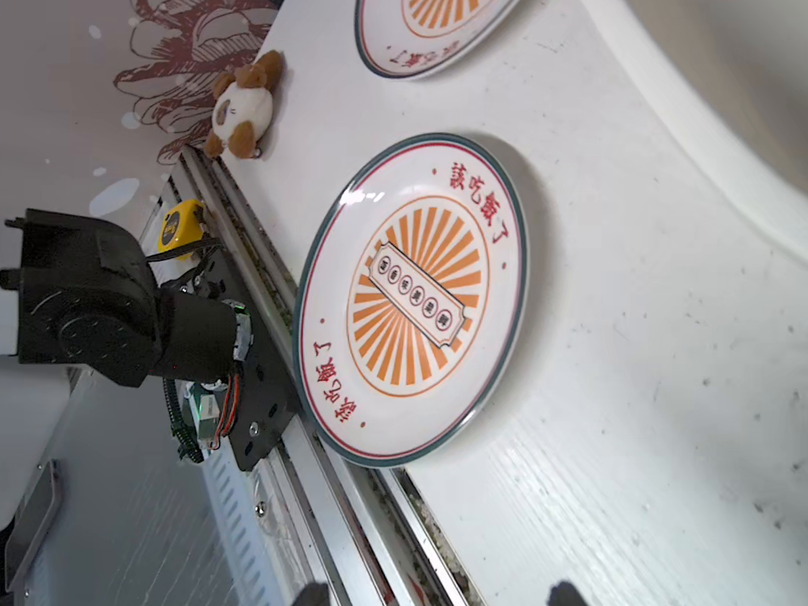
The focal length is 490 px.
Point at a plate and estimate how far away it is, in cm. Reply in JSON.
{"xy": [413, 291], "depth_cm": 28.4}
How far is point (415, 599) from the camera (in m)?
0.25
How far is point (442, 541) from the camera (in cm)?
24.8
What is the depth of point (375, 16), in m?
0.36
